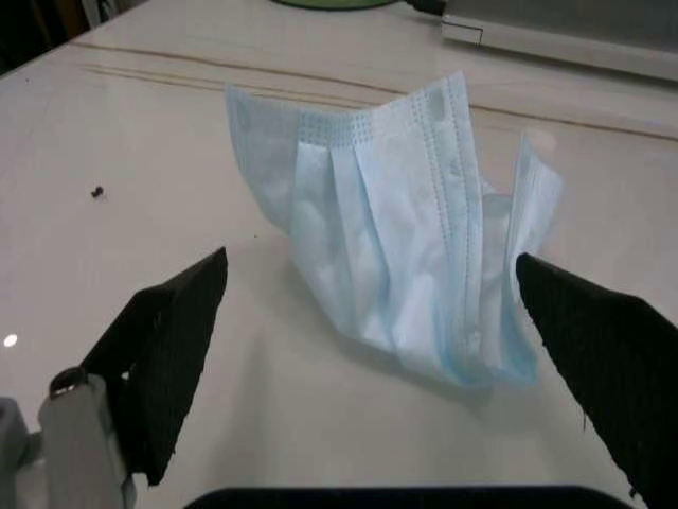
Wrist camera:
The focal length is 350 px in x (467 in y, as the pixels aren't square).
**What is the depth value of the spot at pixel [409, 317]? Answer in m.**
0.12 meters.

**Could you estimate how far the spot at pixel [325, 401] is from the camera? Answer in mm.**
113 millimeters.

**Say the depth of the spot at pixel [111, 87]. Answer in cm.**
24 centimeters.

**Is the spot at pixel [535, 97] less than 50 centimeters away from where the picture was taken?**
Yes.

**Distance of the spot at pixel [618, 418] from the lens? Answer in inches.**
3 inches.

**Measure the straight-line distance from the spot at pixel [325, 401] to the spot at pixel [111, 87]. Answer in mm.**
233 millimeters.

